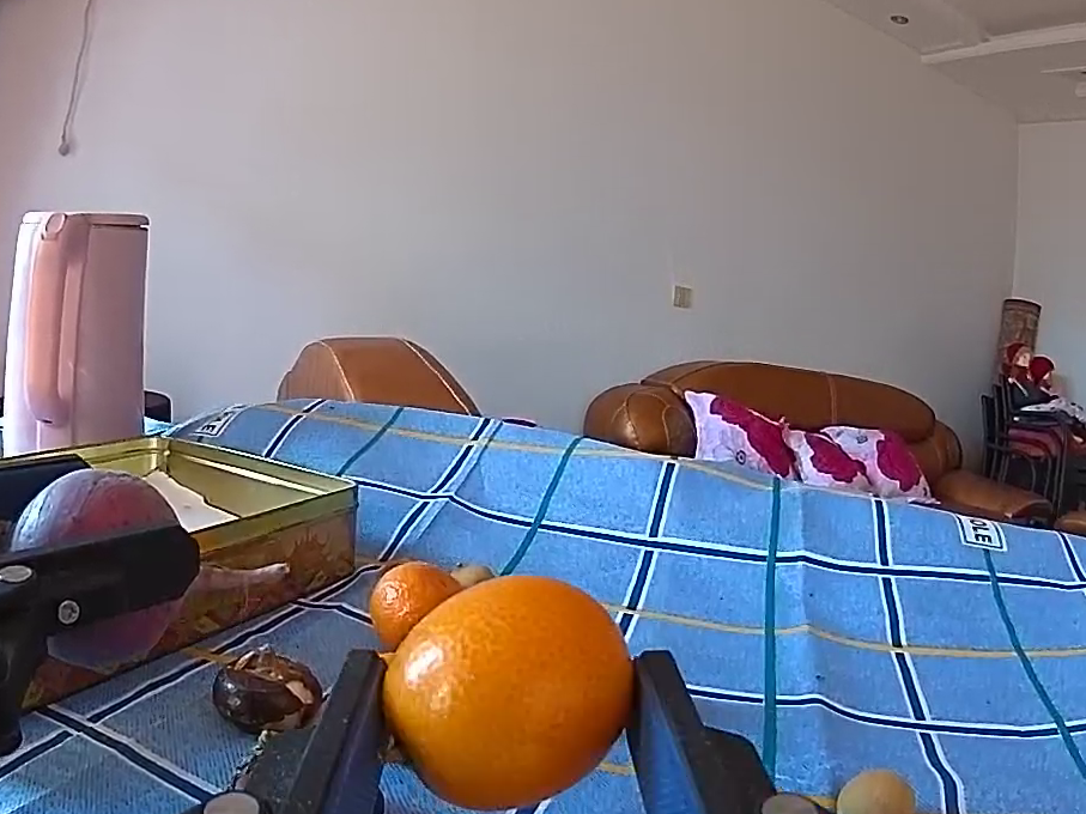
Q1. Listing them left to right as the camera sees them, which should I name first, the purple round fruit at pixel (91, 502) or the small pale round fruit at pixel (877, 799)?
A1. The purple round fruit

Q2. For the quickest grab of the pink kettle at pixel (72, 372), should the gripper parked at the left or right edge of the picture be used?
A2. Left

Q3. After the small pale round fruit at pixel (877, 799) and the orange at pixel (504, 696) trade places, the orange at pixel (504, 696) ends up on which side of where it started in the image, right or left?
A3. Right

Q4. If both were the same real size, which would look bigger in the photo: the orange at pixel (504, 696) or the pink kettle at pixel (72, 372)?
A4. The orange

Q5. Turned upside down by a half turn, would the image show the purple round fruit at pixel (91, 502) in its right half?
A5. Yes

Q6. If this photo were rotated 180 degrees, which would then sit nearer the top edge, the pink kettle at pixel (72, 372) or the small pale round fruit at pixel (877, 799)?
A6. The small pale round fruit

